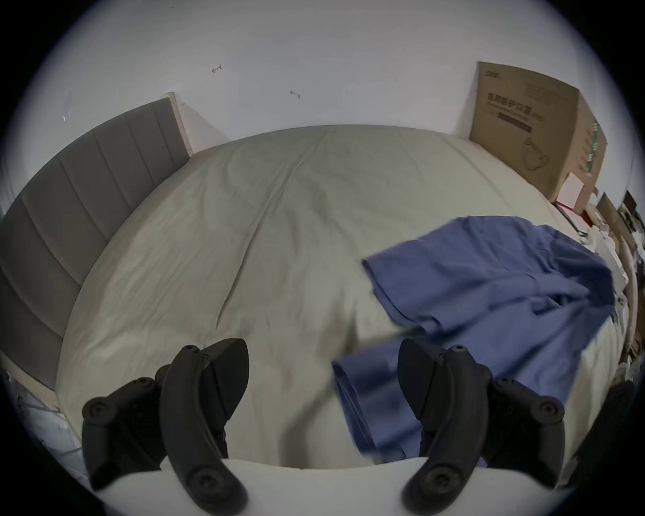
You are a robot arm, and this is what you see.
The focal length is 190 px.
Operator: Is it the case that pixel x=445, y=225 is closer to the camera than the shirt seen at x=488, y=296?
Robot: No.
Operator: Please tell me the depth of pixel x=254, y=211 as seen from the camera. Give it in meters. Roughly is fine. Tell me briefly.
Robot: The distance from the camera to pixel x=254, y=211 is 0.29m.
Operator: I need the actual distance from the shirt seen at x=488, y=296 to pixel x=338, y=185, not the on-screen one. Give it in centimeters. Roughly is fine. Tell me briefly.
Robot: The direct distance between the shirt seen at x=488, y=296 and pixel x=338, y=185 works out to 29cm.
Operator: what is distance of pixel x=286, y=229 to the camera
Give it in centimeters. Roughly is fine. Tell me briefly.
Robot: Seen from the camera, pixel x=286, y=229 lies at a depth of 25cm.
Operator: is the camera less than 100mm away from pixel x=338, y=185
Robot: No.
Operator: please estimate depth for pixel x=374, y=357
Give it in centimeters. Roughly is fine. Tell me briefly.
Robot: The depth of pixel x=374, y=357 is 14cm.
